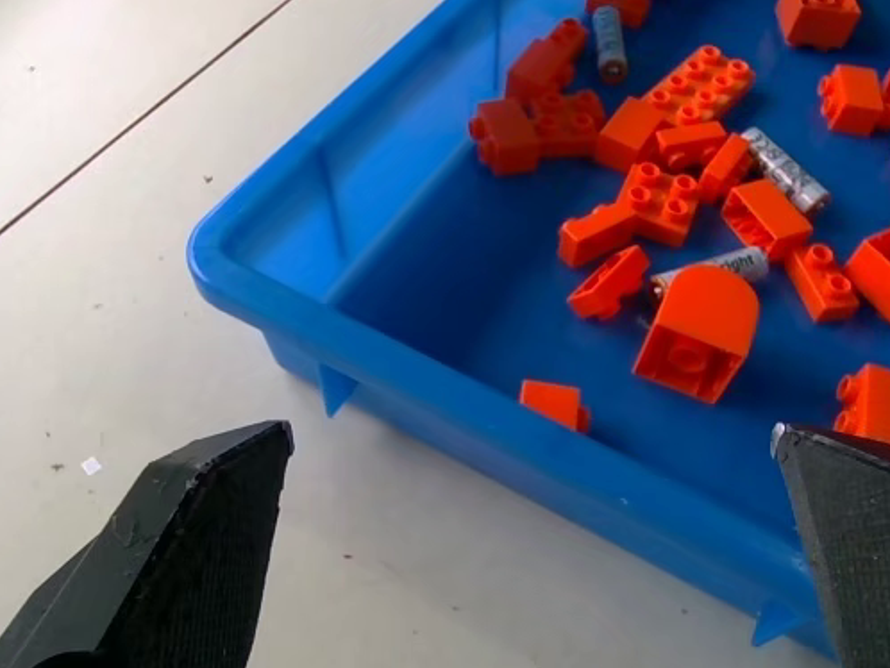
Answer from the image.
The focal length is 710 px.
I'm curious how wide the rounded brick is. Answer: 0.030 metres
real length of the rounded brick? Answer: 0.044 metres
Let me know the depth of the rounded brick. Answer: 0.228 metres
